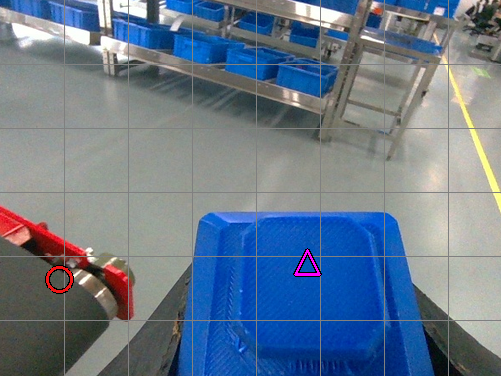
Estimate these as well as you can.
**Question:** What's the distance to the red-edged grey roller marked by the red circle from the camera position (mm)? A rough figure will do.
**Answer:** 414 millimetres

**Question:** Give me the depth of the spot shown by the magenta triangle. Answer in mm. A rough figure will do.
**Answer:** 69 millimetres

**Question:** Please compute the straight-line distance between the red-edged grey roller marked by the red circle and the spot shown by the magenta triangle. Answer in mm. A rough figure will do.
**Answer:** 431 millimetres

